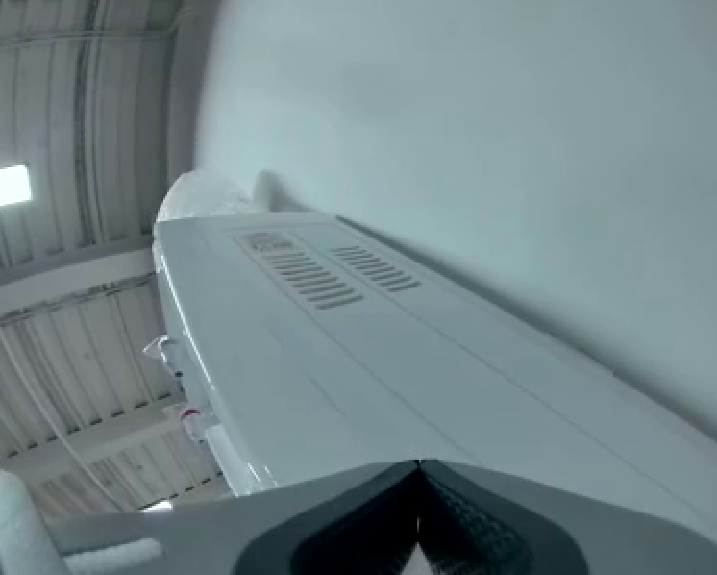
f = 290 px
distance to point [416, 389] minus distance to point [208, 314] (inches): -1.7
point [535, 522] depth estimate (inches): 1.9
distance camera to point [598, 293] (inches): 8.5
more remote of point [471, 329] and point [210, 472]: point [210, 472]
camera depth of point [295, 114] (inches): 24.0
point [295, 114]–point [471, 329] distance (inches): 23.9
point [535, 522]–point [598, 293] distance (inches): 9.9
